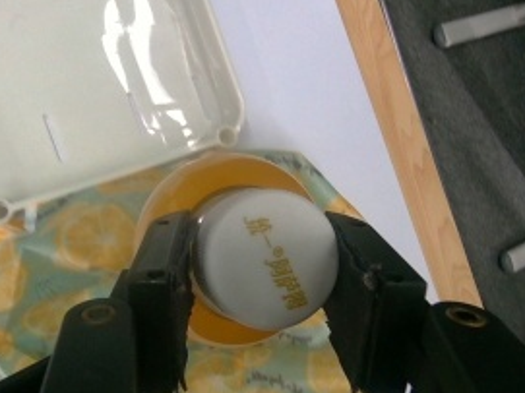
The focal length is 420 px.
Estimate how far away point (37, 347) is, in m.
0.283
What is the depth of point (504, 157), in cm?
131.0
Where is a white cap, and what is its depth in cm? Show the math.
Pixel: (264, 250)
Opposite edges: (194, 259), (336, 259)
Size in pixels = 336 - 194 = 142 px
True size ≈ 3.1 cm
Depth = focal length × true size / size in pixels = 420 × 3.1 / 142 = 9.2 cm
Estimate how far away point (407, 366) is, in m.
0.078
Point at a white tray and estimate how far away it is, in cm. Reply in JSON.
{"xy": [70, 88], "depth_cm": 30.3}
